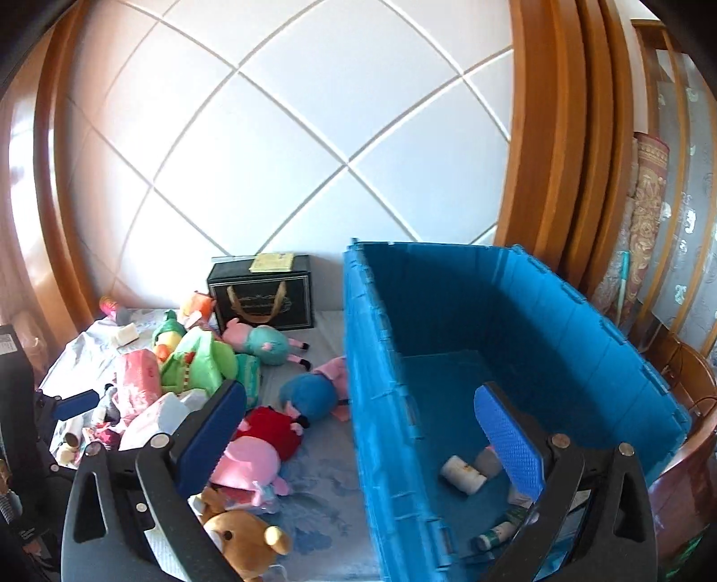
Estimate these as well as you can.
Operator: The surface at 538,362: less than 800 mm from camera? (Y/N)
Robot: Y.
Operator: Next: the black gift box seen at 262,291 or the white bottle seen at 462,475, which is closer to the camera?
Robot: Looks like the white bottle.
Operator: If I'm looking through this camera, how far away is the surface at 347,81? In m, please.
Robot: 0.525 m from the camera.
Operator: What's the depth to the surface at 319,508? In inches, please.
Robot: Depth: 14.2 in.
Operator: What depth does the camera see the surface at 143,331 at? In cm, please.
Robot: 69.8 cm or so.
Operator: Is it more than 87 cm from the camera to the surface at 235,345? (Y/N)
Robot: N.
